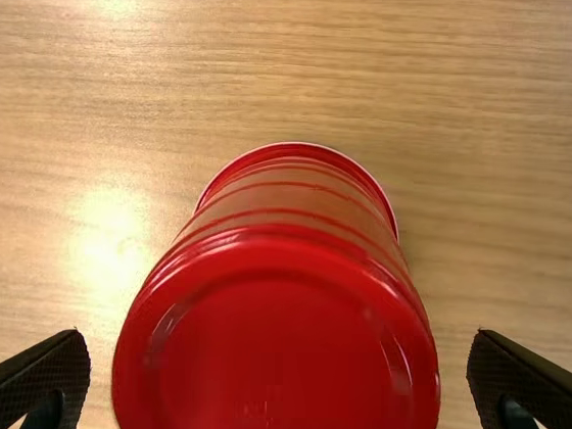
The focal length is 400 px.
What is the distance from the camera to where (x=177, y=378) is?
3.09 inches

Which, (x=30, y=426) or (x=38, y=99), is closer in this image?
(x=30, y=426)

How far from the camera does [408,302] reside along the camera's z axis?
7.5 cm

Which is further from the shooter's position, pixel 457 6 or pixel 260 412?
pixel 457 6

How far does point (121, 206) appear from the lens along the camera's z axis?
18.6 cm

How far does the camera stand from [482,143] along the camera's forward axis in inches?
6.83

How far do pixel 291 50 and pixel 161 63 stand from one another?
0.191 feet

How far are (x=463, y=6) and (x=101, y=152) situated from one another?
17.2cm

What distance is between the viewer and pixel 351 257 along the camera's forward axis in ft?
0.241

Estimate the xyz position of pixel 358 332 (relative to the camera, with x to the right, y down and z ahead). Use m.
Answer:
(0.014, 0.022, 0.076)

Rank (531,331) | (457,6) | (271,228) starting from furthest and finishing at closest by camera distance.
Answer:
(531,331), (457,6), (271,228)

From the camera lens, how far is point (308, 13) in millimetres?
168

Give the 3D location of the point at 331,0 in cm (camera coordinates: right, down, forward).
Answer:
(1.9, -9.1, 16.7)

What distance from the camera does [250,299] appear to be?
0.075 metres

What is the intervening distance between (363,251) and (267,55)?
125mm

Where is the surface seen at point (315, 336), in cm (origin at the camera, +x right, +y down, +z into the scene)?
(0.6, 2.3, 7.6)

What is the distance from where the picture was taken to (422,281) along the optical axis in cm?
18.5

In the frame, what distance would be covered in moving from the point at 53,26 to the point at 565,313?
268 millimetres

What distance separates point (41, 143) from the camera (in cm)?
18.3

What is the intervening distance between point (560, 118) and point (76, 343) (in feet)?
0.648

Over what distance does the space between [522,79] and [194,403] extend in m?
0.177

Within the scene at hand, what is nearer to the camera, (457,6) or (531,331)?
(457,6)

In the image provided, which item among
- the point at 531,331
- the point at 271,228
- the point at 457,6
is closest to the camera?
the point at 271,228
